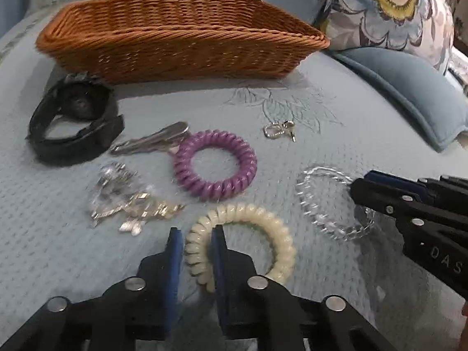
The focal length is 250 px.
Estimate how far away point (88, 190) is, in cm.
14.3
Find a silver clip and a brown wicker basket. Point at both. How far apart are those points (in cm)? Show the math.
Silver clip: pixel (171, 135), depth ≈ 16.9 cm
Brown wicker basket: pixel (136, 38), depth ≈ 16.5 cm
Gap in the image plane ≈ 7.9 cm
Depth gap = 16.9 − 16.5 = 0.4 cm
Distance = √(gap in the image plane² + depth gap²) = √(7.9² + 0.4²) = 7.9 cm
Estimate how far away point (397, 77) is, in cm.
31.7
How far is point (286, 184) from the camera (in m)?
0.16
